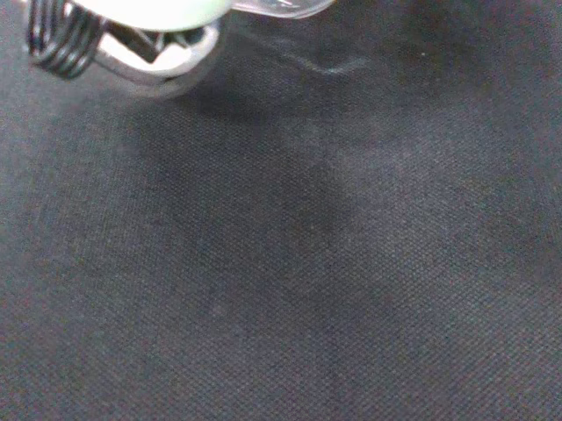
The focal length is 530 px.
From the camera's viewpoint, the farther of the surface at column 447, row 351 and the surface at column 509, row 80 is the surface at column 509, row 80.
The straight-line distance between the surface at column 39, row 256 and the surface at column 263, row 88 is 6.7 cm.
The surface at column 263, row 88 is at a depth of 13.8 cm.
